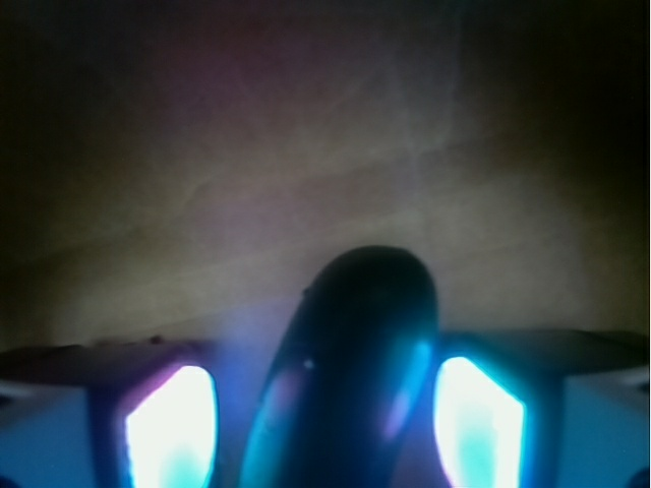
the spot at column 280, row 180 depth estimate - 2.5 inches
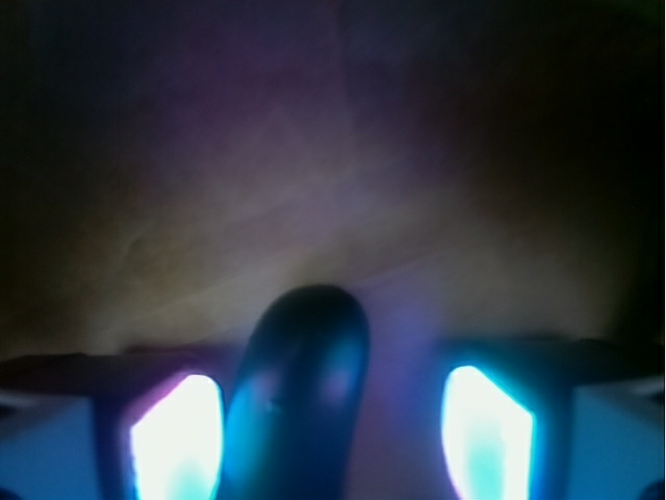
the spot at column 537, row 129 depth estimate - 2.6 inches
